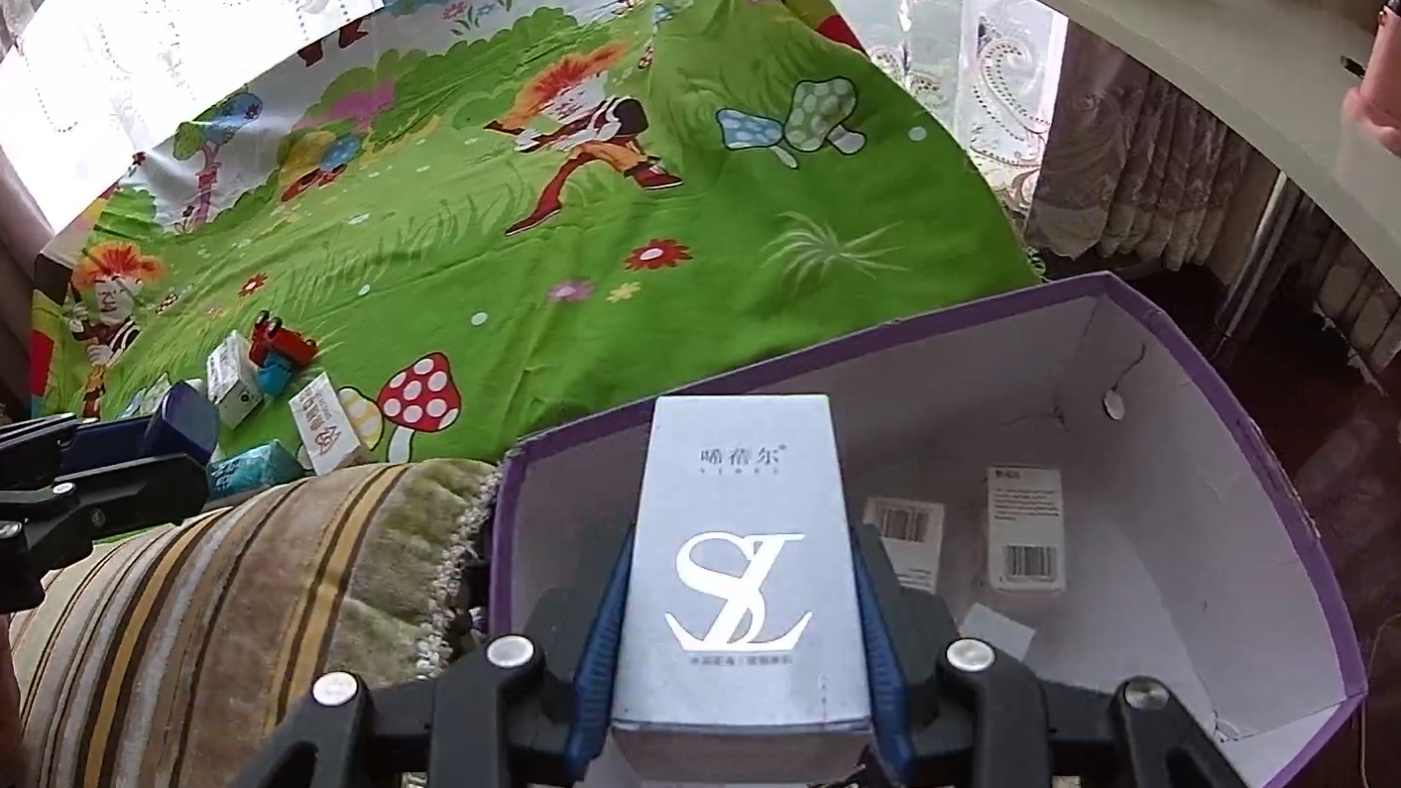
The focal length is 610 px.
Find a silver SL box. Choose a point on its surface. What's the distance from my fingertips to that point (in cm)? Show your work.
Where the fingertips would meet: pixel (749, 545), depth ≈ 12.9 cm
Silver SL box: pixel (743, 662), depth ≈ 9.1 cm
Forward = object depth - fingertip depth = 9.1 - 12.9 = -3.8 cm
Right of the fingertips ≈ -0.1 cm
Down from the fingertips ≈ 1.0 cm
Distance = √(forward² + right² + down²) = √((-3.8)² + (-0.1)² + 1.0²) = 3.9 cm
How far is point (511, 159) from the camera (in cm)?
44.5
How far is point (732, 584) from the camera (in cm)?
10.4
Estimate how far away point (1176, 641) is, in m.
0.245
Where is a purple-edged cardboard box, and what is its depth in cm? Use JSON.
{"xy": [1200, 568], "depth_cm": 23.3}
